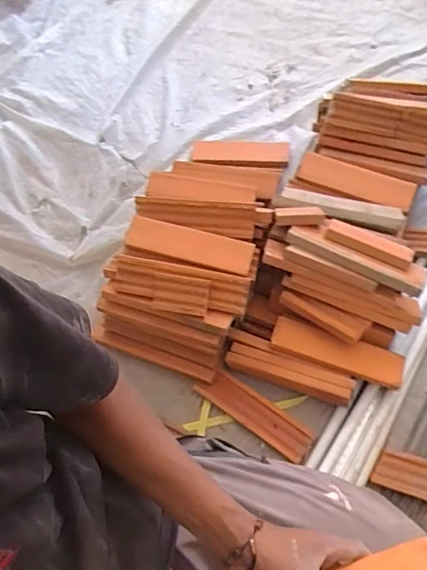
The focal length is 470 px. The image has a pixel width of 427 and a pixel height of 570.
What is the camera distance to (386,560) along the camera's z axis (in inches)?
17.16

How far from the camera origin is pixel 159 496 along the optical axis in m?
0.453

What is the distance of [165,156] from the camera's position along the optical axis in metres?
1.172

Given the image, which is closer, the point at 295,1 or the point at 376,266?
the point at 376,266

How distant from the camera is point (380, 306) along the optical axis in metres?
0.773

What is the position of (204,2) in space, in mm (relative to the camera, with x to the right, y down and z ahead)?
(-24, -808, 1341)

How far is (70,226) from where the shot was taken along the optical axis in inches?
42.19

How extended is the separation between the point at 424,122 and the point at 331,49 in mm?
493

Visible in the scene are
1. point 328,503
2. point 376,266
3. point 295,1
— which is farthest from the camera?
point 295,1

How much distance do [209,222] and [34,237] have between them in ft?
1.442

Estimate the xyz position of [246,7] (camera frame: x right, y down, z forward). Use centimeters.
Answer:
(9.9, -82.6, 139.5)

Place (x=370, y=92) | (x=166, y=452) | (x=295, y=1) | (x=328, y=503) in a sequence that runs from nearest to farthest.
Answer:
(x=166, y=452) → (x=328, y=503) → (x=370, y=92) → (x=295, y=1)

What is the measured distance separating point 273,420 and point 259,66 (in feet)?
3.126

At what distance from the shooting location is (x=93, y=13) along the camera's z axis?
4.649ft

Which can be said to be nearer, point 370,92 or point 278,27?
point 370,92

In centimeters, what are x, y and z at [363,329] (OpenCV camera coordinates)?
(26.1, 7.8, 80.1)

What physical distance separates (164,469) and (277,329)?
43.1cm

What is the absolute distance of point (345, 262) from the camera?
76.2 cm

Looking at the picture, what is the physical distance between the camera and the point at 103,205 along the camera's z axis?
1.097 meters

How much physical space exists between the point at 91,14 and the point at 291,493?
4.719 feet

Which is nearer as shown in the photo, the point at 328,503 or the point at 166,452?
the point at 166,452

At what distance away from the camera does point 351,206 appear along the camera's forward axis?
0.877 metres

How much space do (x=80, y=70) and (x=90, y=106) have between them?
0.135 meters
